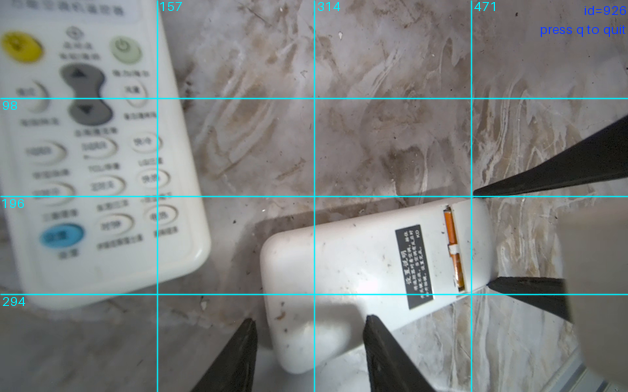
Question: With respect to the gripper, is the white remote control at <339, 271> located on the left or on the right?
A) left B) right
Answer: B)

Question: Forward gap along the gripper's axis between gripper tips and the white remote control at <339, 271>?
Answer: 1.5 centimeters

